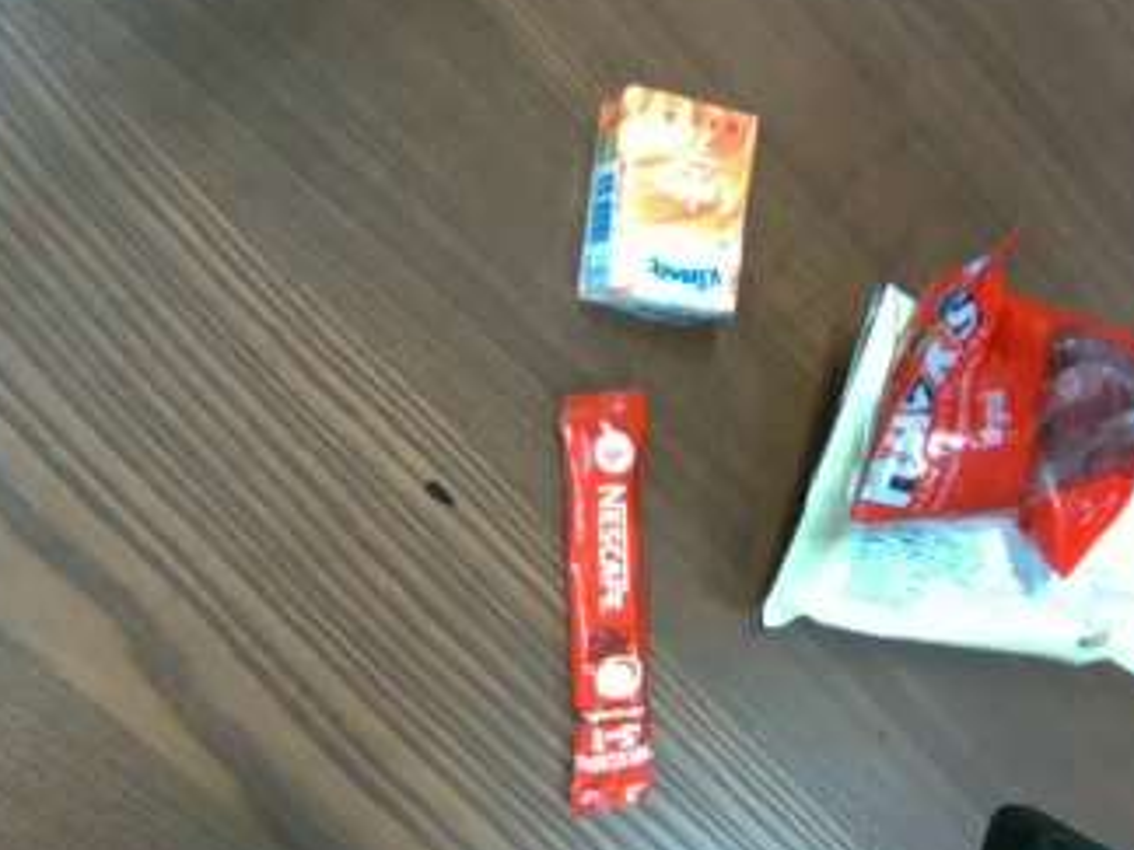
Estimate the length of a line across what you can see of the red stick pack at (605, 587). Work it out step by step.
Real size ~ 15.6 cm
Opposite edges: (603, 393), (608, 809)
Size in the image = sqrt((608 - 603)**2 + (809 - 393)**2) = 416 px
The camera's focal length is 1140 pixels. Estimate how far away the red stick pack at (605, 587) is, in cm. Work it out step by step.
Depth = focal length * real size / size in the image = 1140 * 15.6 / 416 = 42.8 cm
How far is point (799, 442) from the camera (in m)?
0.449
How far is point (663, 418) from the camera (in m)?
0.431
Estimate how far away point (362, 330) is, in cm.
39.5
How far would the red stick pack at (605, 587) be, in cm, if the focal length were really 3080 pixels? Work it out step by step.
Depth = focal length * real size / size in the image = 3080 * 15.6 / 416 = 115.5 cm
